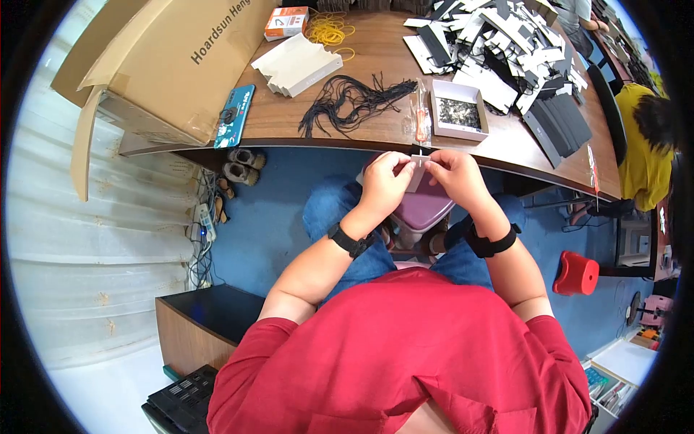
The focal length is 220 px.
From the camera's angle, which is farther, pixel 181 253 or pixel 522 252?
pixel 181 253

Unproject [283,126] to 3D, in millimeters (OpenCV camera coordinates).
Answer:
(-119, -159, 393)

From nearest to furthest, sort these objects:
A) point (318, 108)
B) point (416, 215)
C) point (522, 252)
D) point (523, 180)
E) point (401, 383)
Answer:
point (401, 383) < point (522, 252) < point (318, 108) < point (416, 215) < point (523, 180)

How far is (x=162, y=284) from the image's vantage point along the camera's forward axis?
872 mm

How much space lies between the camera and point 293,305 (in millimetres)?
307

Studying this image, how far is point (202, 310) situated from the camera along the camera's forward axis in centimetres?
84.8

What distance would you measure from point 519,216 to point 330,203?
1.094 metres

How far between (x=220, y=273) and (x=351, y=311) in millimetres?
1267

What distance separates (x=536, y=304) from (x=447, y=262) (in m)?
0.292

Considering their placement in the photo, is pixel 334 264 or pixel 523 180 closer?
pixel 334 264

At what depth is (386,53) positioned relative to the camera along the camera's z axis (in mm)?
382

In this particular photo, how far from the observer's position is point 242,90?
0.417 metres

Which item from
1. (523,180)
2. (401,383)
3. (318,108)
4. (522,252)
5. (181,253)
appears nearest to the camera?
(401,383)

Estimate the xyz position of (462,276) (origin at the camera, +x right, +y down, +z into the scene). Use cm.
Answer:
(27.7, 15.8, 46.4)

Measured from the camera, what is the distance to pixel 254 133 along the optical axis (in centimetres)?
40.3

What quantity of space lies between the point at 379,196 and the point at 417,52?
1.086 feet

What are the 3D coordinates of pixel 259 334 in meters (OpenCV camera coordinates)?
(-0.108, 0.153, 0.229)

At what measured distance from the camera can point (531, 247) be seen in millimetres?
953

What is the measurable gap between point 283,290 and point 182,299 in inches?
33.55

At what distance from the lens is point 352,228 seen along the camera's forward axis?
34.4 centimetres

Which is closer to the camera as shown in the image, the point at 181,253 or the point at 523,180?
the point at 523,180

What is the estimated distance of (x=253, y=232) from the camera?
1193mm

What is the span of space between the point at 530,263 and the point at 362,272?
349 mm
